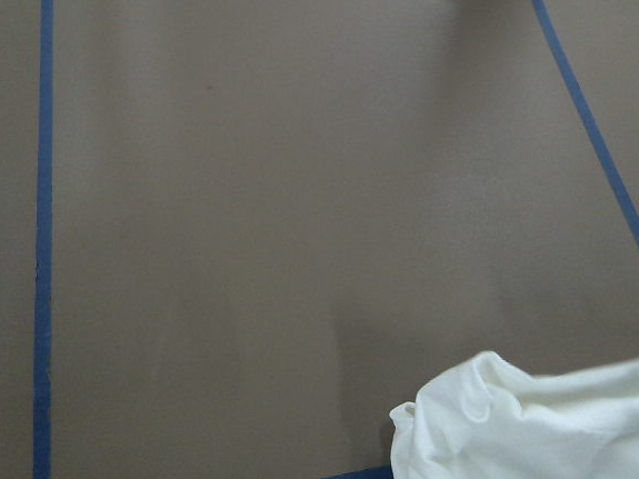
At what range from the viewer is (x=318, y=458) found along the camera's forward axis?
298 millimetres

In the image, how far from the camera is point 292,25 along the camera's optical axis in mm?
415

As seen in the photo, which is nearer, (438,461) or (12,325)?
(438,461)

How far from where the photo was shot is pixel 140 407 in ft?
1.006

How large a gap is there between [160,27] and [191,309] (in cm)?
23.3

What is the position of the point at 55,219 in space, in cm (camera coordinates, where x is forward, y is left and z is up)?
(35.0, 17.8, 1.3)

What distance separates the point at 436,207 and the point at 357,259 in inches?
2.69

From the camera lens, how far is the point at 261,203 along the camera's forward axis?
356mm

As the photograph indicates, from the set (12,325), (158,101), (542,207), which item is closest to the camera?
(12,325)

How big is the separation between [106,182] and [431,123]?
237mm

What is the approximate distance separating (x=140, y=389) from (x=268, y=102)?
0.715ft

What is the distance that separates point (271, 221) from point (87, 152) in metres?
0.142

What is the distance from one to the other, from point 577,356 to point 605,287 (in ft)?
0.173

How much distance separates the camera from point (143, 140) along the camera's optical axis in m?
0.373

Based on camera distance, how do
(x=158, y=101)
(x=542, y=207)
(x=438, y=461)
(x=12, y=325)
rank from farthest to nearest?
(x=158, y=101) > (x=542, y=207) > (x=12, y=325) > (x=438, y=461)

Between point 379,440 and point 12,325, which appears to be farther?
point 12,325

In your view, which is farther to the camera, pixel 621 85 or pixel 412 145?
pixel 621 85

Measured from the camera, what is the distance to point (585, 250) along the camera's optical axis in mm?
348

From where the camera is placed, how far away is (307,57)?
404 millimetres

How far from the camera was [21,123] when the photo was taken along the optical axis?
1.235 feet

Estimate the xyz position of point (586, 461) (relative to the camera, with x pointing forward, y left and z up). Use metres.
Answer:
(0.295, -0.153, -0.128)

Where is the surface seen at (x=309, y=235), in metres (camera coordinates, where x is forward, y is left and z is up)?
(0.348, 0.007, 0.003)

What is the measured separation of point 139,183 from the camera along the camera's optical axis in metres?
0.361
